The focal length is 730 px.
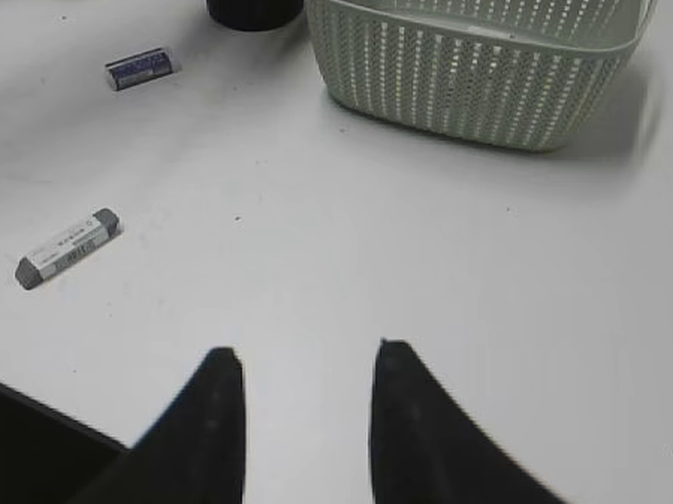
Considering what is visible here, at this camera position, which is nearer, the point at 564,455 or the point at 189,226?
the point at 564,455

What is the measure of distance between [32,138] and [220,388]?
0.43m

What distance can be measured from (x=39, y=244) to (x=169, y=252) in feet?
0.25

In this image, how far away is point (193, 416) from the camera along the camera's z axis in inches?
3.64

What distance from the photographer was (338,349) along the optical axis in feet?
1.27

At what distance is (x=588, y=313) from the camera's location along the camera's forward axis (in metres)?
0.40

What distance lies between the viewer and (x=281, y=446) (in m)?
0.35

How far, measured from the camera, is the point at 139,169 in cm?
46.6

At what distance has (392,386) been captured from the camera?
10.2 centimetres

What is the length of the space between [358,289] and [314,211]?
0.206 feet

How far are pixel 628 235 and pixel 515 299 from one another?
8.6 centimetres

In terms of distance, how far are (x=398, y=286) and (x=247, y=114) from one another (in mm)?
173

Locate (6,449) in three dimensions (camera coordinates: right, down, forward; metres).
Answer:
(-0.472, 0.283, 1.049)

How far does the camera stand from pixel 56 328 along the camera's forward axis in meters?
0.39

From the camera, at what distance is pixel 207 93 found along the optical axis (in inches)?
20.16

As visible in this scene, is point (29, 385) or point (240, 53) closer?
point (29, 385)

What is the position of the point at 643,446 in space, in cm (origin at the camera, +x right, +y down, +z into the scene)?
(14.5, 9.2, 35.4)

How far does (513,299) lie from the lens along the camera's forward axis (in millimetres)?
406

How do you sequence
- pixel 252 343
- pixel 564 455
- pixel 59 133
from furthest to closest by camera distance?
pixel 59 133, pixel 252 343, pixel 564 455

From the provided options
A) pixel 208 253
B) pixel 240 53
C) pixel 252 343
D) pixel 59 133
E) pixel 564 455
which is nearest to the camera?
pixel 564 455

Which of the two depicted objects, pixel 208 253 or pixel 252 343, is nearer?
pixel 252 343

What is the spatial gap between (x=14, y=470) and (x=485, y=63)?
91.4 centimetres

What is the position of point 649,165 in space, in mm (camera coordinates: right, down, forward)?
(197, -55, 470)
